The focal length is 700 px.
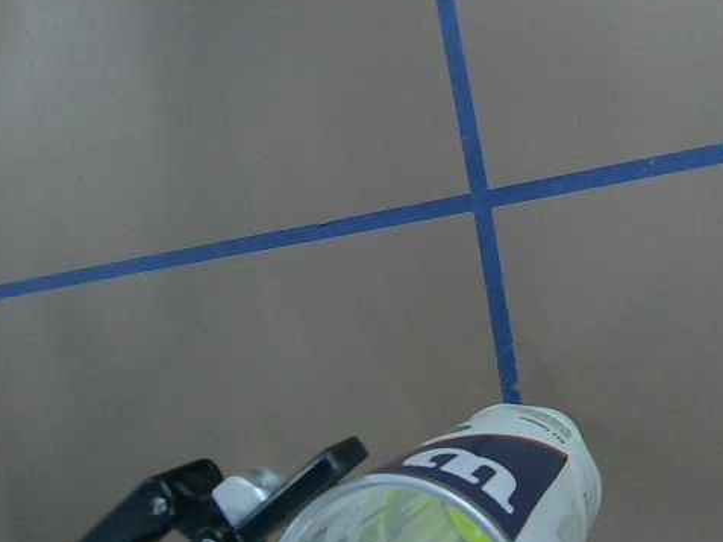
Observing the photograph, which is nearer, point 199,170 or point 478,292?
point 478,292

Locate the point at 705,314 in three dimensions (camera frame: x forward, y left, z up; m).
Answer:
(0.345, -0.171, -0.022)

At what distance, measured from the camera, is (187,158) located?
0.45m

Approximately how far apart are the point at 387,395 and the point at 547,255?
12.2 centimetres

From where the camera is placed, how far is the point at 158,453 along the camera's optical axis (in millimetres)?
461

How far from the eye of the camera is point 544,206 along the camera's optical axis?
1.217 ft

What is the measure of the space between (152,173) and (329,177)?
4.94 inches

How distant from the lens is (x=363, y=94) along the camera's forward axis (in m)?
0.41

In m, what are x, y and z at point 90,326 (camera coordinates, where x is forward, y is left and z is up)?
(0.478, 0.183, -0.037)

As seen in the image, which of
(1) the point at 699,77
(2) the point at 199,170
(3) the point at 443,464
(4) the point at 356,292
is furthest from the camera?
(2) the point at 199,170

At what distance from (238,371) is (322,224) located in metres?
0.11

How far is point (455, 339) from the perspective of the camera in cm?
39.0

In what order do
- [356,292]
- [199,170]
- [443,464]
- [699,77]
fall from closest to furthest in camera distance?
[443,464] < [699,77] < [356,292] < [199,170]

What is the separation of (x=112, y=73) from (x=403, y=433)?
0.989 ft

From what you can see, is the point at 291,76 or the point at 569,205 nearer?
the point at 569,205

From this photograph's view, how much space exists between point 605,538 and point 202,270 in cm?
27.9

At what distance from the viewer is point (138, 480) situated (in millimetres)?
466

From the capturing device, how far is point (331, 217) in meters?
0.41

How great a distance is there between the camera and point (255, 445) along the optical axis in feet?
1.43

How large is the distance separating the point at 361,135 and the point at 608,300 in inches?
6.52

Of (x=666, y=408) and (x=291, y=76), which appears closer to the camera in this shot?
(x=666, y=408)

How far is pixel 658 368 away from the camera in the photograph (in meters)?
0.35

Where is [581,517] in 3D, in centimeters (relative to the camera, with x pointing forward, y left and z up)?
(27.0, -8.5, -9.5)
